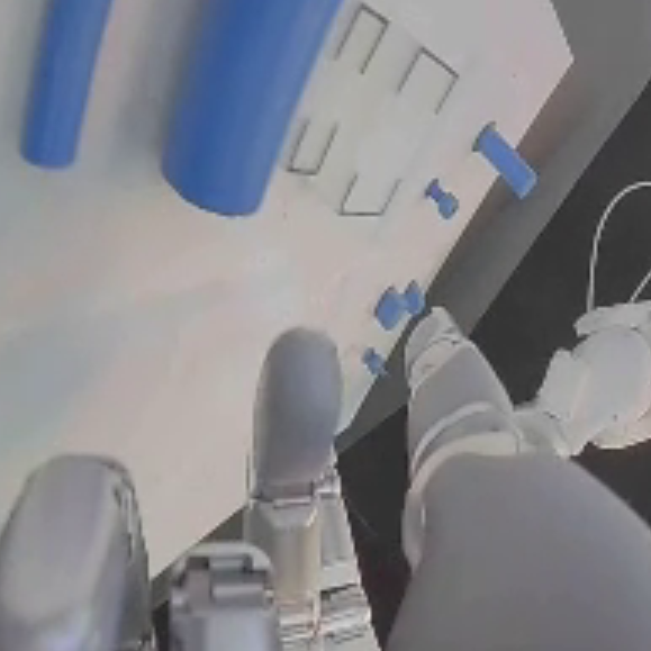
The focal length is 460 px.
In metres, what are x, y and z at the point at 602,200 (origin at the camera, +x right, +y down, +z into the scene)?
(0.455, -0.200, 0.700)

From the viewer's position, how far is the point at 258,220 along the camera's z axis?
0.660 feet

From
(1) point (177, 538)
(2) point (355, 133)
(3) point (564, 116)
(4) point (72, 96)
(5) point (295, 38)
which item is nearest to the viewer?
(4) point (72, 96)

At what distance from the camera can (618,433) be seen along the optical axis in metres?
0.365

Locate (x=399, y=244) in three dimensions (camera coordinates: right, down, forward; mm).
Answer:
(50, -46, 321)

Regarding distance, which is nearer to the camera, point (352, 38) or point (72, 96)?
point (72, 96)

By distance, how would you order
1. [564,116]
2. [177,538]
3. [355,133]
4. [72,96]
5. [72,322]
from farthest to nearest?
[564,116] → [177,538] → [355,133] → [72,322] → [72,96]

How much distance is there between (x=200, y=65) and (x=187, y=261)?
7.3 cm

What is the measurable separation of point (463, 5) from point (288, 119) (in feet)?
0.412

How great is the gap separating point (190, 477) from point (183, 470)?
16 mm

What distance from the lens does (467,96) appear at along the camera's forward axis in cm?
26.0

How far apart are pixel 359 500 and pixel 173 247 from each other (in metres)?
0.952

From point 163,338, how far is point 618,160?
2.511 feet

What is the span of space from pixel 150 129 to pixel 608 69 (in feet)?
1.593

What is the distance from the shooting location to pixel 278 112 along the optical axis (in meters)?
0.128

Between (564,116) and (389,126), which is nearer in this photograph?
(389,126)

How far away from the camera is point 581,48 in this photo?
33.7cm

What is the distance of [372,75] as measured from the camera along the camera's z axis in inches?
6.83

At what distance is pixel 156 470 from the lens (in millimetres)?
252

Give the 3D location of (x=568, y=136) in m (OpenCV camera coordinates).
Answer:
(0.267, -0.193, 0.484)

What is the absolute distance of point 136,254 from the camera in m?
0.161

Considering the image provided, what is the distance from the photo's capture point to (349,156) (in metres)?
0.194

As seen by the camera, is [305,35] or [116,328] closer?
[305,35]
